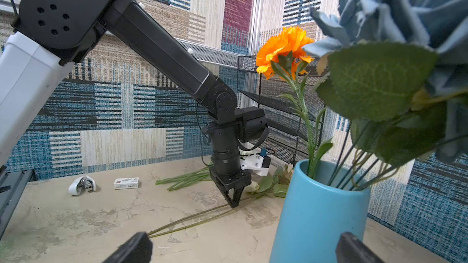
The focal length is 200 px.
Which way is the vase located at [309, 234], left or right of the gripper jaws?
Right.
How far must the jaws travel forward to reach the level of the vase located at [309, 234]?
About 0.061 meters.
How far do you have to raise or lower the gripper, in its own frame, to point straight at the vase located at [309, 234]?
0.072 meters down.
